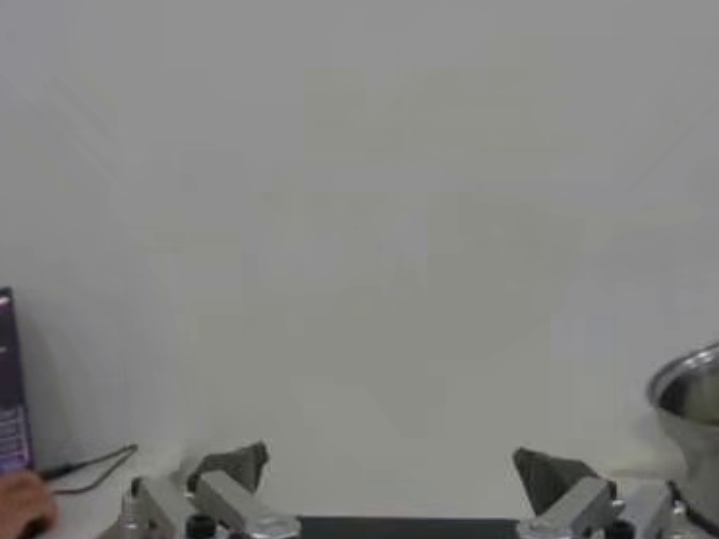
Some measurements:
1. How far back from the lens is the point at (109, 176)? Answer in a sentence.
As far as I can tell, the point at (109, 176) is 81.3 centimetres from the camera.
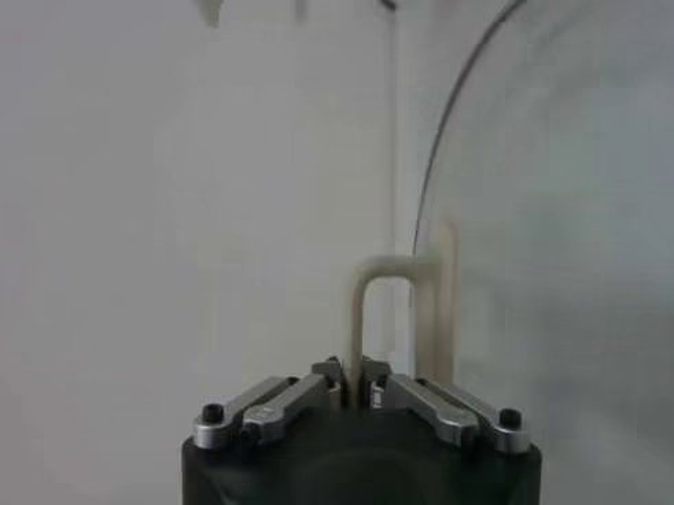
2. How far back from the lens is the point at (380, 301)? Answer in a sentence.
As far as I can tell, the point at (380, 301) is 56.4 centimetres from the camera.
